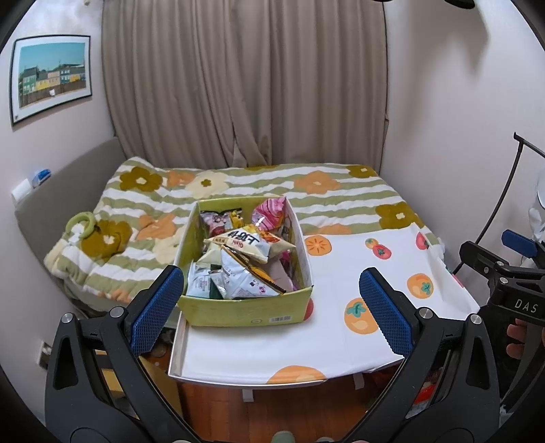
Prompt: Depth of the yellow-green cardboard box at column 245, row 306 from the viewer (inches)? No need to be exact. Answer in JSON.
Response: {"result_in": 13}

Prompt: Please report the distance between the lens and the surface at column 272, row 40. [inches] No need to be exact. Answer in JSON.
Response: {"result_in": 44}

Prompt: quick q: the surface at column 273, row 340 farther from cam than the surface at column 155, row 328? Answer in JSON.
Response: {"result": true}

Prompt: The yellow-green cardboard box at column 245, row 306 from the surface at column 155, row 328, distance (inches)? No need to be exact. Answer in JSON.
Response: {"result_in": 11}

